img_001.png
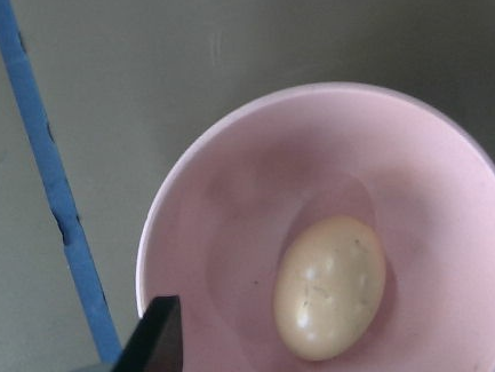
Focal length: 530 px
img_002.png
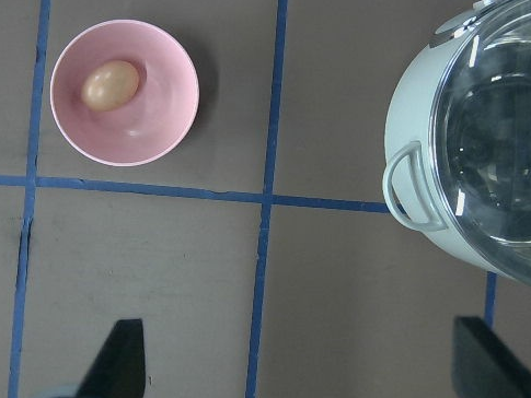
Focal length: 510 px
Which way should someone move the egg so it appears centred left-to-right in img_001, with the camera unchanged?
Left.
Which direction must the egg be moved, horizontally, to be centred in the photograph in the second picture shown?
Right.
